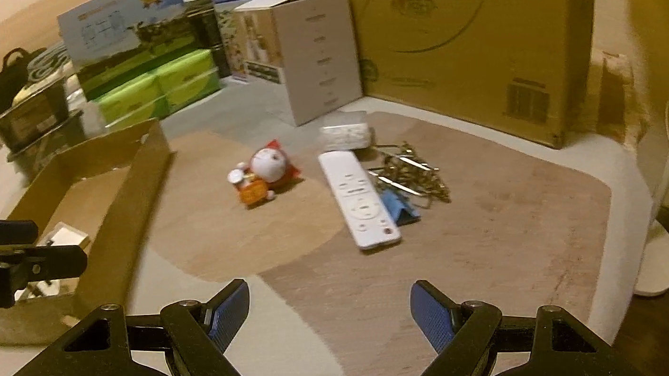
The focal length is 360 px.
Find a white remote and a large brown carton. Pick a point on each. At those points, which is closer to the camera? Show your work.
White remote: pixel (371, 225), depth ≈ 31.1 cm
Large brown carton: pixel (474, 12), depth ≈ 34.7 cm
Comparison: 31.1 < 34.7
Closer to the camera: white remote
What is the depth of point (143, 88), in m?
0.59
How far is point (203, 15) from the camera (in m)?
0.69
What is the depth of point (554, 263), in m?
0.25
